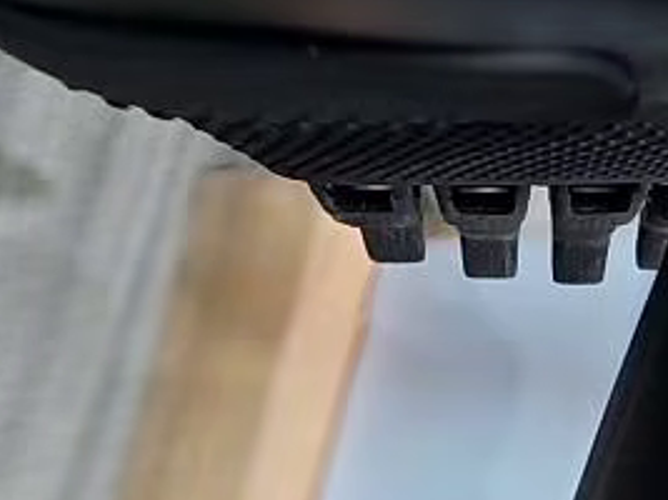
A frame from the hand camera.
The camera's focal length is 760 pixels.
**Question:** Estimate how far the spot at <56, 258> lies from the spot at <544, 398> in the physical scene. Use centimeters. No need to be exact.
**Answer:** about 43cm

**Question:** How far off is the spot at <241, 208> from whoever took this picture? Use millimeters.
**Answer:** about 637mm

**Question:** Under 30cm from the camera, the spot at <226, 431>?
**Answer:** no

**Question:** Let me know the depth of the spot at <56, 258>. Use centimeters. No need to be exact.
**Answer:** about 68cm

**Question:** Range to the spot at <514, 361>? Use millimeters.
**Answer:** about 428mm

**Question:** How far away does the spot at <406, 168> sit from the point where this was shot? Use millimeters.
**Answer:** about 95mm

